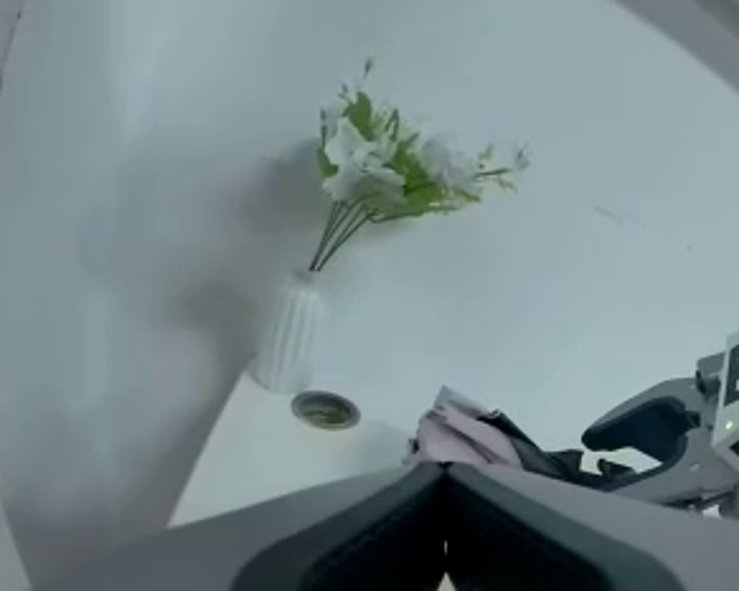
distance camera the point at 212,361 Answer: About 445 mm
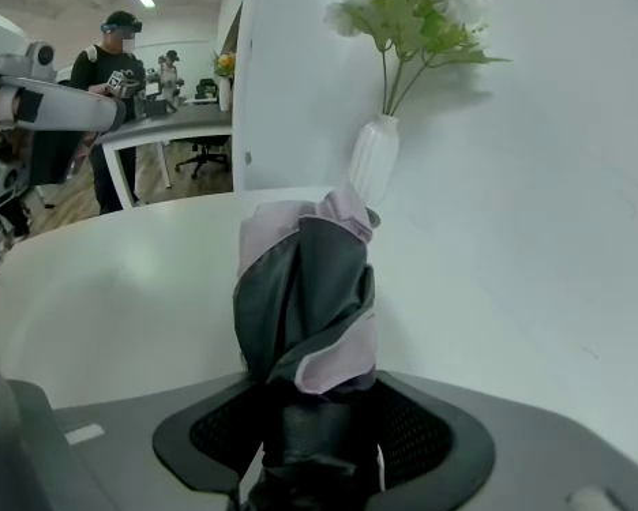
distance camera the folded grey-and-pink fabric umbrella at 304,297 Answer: About 97 mm
